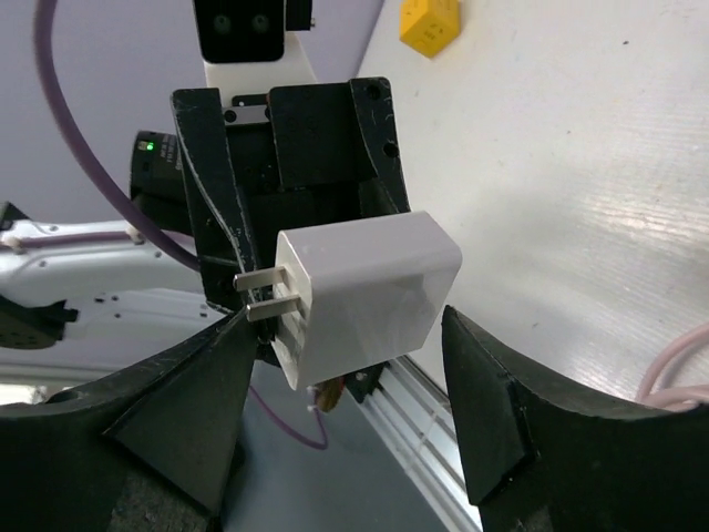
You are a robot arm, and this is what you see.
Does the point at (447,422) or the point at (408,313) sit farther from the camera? the point at (447,422)
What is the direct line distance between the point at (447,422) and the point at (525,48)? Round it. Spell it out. forty-one centimetres
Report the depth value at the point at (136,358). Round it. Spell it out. seventy-six centimetres
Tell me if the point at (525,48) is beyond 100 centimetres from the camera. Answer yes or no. no
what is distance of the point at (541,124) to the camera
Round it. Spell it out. forty-three centimetres
